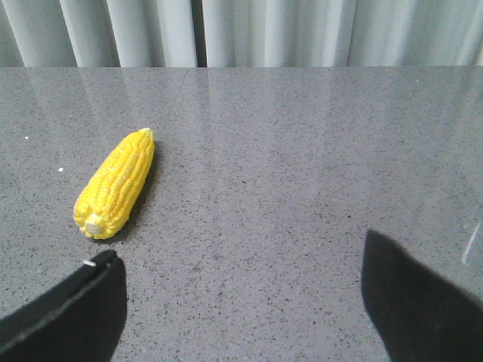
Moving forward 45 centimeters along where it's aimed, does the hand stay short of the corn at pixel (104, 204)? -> No
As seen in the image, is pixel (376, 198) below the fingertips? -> No
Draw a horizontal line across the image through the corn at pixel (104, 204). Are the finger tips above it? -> No
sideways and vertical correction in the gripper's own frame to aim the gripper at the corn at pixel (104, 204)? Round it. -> 13 centimeters left; 8 centimeters down
